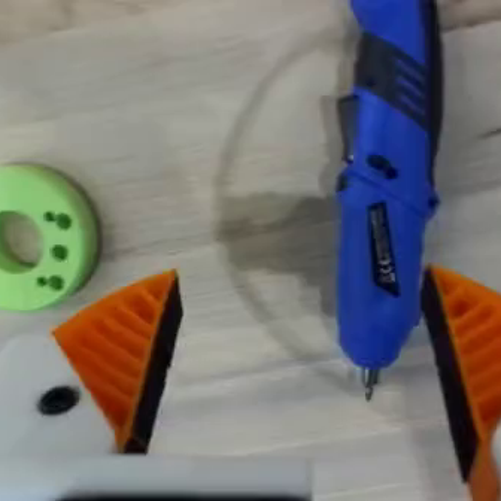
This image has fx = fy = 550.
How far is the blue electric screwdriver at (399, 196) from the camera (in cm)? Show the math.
Real size: about 5.3 cm
Opposite edges: (337, 193), (437, 198)
Size in the image = sqrt((437 - 337)^2 + (198 - 193)^2) = 100 px
Distance = focal length * real size / size in the image = 550 * 5.3 / 100 = 29.1 cm
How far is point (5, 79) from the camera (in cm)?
32.4
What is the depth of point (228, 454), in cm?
37.1
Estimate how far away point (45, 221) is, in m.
0.321
